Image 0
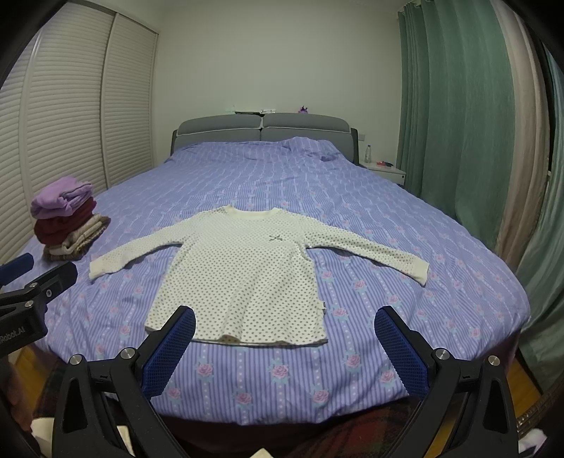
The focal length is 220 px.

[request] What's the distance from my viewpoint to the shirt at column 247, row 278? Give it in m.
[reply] 0.364 m
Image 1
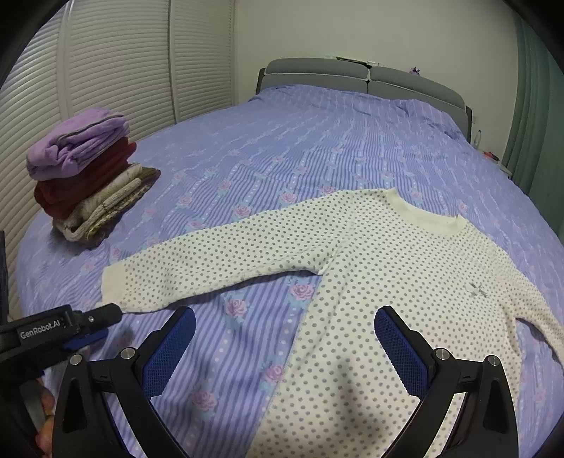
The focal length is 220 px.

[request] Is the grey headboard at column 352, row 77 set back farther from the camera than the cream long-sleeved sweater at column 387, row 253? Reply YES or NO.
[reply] YES
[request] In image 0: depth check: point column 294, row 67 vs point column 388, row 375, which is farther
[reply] point column 294, row 67
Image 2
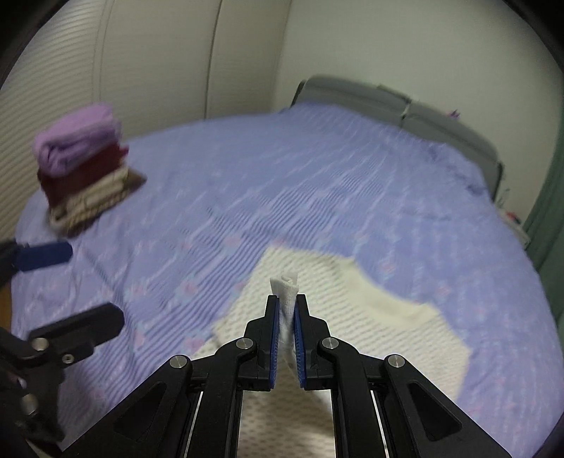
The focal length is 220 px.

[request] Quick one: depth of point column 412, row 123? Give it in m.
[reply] 1.205 m
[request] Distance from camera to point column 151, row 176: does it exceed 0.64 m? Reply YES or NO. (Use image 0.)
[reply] YES
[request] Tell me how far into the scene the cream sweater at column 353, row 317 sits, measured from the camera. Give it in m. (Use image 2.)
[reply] 0.212 m
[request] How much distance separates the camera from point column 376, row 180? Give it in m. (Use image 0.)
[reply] 1.010 m
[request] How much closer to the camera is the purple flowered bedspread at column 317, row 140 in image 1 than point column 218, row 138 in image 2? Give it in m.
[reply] 0.144 m
